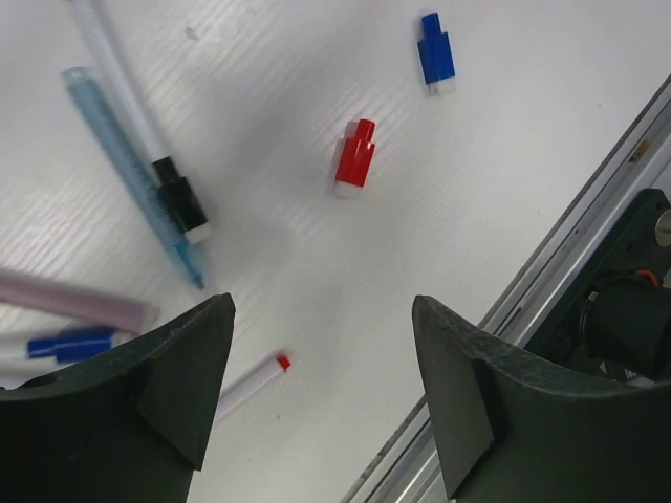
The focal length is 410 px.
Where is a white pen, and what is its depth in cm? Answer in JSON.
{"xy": [178, 194], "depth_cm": 18.2}
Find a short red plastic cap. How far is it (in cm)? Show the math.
Location: (360, 147)
Edge pixels: (349, 183), (367, 119)
Size in the image = √((367 − 349)² + (183 − 119)²) = 66 px
Physical size ≈ 3.3 cm
Distance = focal length × physical size / size in the image = 410 × 3.3 / 66 = 20.5 cm
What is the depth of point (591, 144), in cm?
28.1
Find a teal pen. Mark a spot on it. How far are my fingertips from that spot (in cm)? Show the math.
Where the fingertips would meet: at (322, 302), depth ≈ 14.9 cm
Teal pen: at (89, 100), depth ≈ 16.4 cm
Ahead = object depth − fingertip depth = 16.4 − 14.9 = 1.5 cm
Right of the fingertips ≈ -9.5 cm
Down from the fingertips ≈ -8.0 cm
Straight-line distance = √(ahead² + right² + down²) = √(1.5² + (-9.5)² + (-8.0)²) = 12.5 cm
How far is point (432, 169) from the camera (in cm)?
23.9
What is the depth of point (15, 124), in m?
0.163
